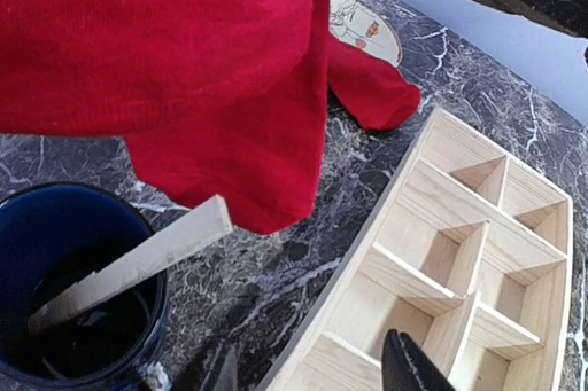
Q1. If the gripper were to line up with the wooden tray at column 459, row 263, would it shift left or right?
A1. Right.

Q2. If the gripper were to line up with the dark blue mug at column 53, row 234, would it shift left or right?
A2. Left.

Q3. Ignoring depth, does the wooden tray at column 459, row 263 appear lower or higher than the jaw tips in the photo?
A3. Higher.

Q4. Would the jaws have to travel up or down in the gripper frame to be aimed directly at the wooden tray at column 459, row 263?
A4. Down.

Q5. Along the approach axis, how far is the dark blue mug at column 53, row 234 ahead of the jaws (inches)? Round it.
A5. 3 inches.

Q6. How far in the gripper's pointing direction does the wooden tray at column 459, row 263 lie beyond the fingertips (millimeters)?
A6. 150 millimeters.

